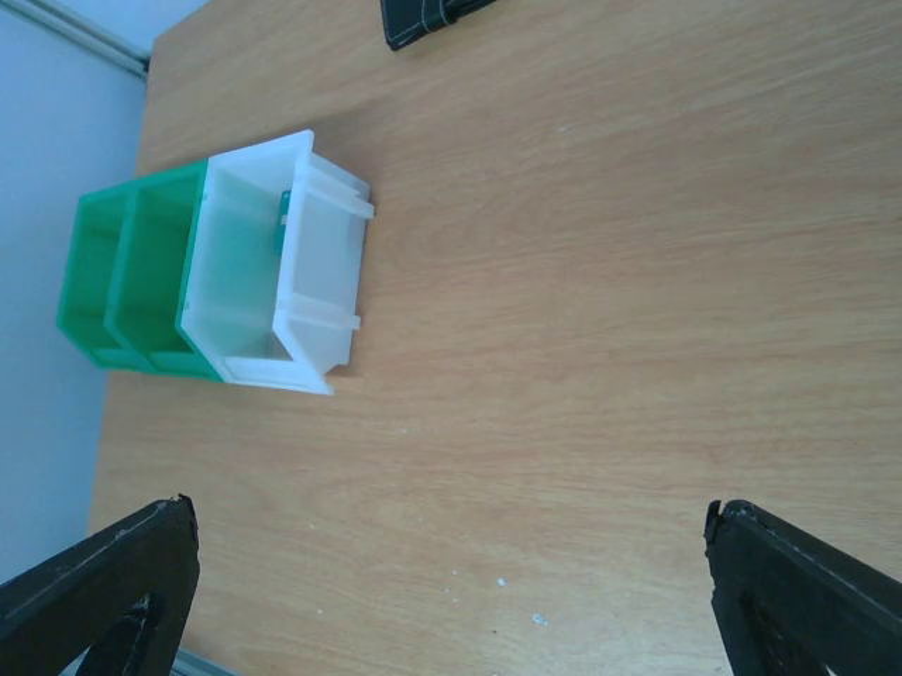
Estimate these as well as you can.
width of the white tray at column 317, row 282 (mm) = 131
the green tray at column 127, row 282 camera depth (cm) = 50.4
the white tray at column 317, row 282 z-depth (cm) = 39.5
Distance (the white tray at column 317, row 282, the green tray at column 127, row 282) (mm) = 229
